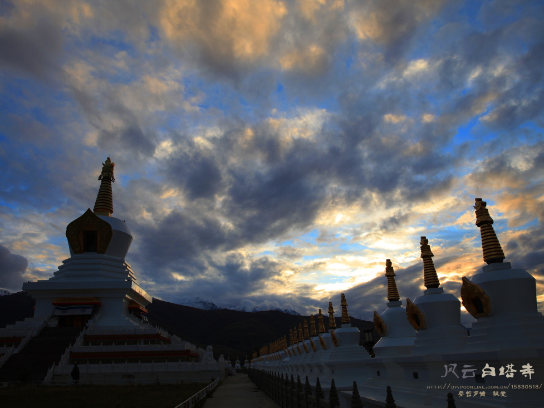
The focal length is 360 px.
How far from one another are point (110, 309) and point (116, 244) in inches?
347

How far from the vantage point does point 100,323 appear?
38.2 m

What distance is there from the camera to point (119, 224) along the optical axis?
47183 millimetres

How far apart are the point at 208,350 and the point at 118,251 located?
19354 mm

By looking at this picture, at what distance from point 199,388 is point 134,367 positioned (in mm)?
6658

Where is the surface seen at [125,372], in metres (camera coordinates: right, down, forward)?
(-10.96, 12.60, 26.24)

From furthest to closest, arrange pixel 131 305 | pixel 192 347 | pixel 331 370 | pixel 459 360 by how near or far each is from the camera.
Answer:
pixel 131 305 > pixel 192 347 > pixel 331 370 > pixel 459 360

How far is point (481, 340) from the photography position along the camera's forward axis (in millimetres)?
9585

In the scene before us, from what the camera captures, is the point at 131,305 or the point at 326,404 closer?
the point at 326,404

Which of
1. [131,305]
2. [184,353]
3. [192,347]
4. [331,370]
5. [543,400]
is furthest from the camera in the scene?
[131,305]

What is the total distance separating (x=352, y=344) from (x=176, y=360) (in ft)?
50.4

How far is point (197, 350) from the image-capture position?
3805 cm

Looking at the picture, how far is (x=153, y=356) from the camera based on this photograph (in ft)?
95.9

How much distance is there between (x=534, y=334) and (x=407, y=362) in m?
4.01

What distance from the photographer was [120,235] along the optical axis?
46138mm

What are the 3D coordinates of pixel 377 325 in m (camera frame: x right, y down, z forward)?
(4.94, 5.73, 16.86)

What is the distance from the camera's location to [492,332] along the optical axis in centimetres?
947

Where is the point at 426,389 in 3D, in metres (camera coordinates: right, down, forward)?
(4.61, 5.56, 10.81)

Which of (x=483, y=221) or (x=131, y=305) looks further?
(x=131, y=305)

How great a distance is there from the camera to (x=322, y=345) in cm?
2441

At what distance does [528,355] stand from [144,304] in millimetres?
50881

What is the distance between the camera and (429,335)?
12085 millimetres

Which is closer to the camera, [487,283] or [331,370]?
[487,283]
